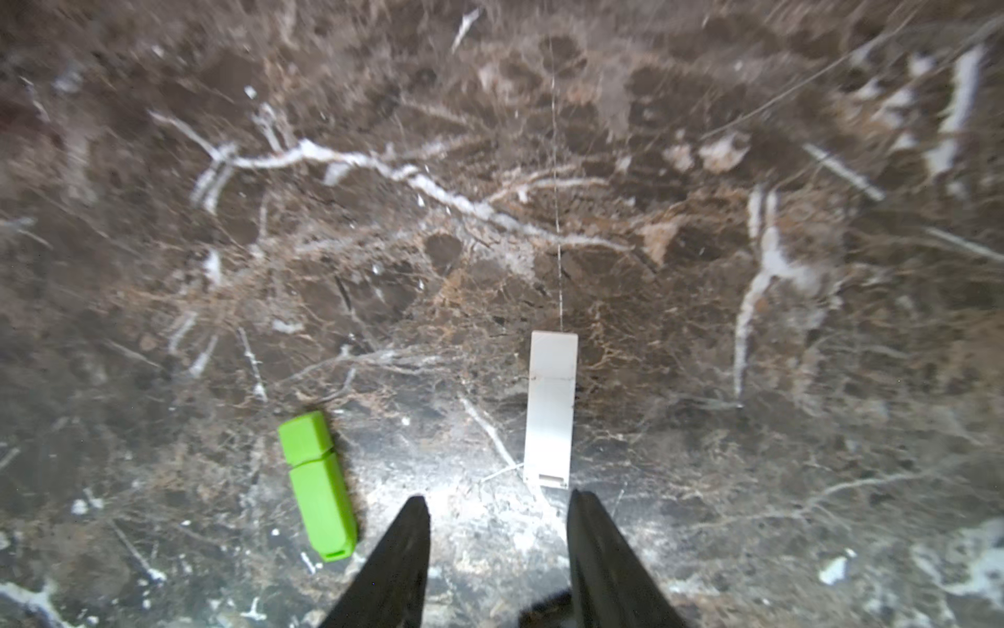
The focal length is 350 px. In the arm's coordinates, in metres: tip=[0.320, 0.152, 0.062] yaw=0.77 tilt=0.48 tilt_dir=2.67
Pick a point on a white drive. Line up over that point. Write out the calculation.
White drive: pixel (550, 409)
Where the gripper would land: (520, 449)
Error right in the picture ≈ 0.012 m
Error up in the picture ≈ 0.015 m
Picture right, in the arm's axes = (cos(yaw), sin(yaw)) = (cos(0.77), sin(0.77)) = (0.718, 0.696)
Picture up, in the arm's axes = (-sin(yaw), cos(yaw)) = (-0.696, 0.718)
Move = error right × picture right + error up × picture up = 0.012 × (0.718, 0.696) + 0.015 × (-0.696, 0.718) = (-0.002, 0.019) m
New position = tip + move = (0.320, 0.152) + (-0.002, 0.019) = (0.318, 0.171) m
Length of the move = √((-0.002)² + 0.019²) = 0.019 m
Lined up before the move (within 0.02 m)? 0.019 < 0.02, so yes
